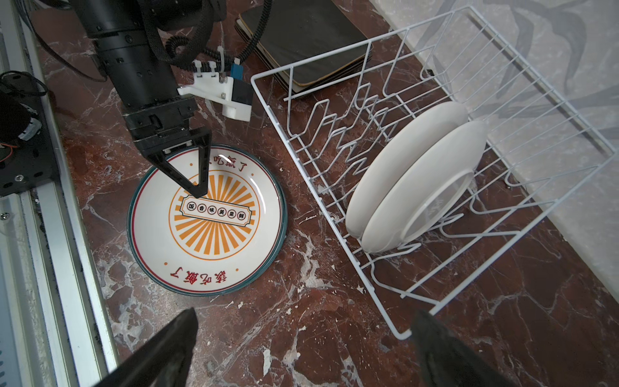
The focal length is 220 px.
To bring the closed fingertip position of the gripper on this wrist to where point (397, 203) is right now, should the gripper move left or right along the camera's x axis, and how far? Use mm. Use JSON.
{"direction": "right", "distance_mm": 99}

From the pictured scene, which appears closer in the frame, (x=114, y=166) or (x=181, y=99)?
(x=181, y=99)

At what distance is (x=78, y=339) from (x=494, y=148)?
2.506 ft

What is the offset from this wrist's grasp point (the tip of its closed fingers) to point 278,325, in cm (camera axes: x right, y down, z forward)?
(-3.0, 11.8, 20.6)

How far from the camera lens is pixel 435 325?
79 millimetres

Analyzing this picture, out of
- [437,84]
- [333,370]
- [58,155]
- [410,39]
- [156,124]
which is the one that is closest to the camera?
[156,124]

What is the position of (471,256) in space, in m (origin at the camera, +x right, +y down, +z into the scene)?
(0.291, 0.098, 0.371)

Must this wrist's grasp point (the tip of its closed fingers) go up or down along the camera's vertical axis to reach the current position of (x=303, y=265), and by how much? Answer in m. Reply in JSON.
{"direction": "down", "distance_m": 0.050}

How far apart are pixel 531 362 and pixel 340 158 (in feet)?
1.361

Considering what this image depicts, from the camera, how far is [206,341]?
0.931ft

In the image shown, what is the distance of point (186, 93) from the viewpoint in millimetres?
247

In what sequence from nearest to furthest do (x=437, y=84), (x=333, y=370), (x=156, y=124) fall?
(x=156, y=124) → (x=333, y=370) → (x=437, y=84)

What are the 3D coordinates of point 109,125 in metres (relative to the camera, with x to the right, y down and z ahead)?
(-0.318, -0.108, 0.361)

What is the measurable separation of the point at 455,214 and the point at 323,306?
28.4 centimetres

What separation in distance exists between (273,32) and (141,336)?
1.664ft

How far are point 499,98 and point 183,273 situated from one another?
648 mm

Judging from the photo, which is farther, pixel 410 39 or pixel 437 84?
pixel 410 39

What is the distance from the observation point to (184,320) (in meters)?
0.085

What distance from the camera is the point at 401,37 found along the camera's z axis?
1.766ft

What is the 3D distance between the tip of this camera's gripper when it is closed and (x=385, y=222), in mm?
168

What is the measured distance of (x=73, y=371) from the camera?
0.840 ft

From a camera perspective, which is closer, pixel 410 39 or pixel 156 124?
pixel 156 124

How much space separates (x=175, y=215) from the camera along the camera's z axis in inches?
12.27

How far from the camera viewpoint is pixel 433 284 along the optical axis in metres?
0.347

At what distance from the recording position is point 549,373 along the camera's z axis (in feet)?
1.073

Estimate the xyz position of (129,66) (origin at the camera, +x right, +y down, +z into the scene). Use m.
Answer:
(-0.159, -0.111, 0.200)

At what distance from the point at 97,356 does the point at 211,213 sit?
0.204 m
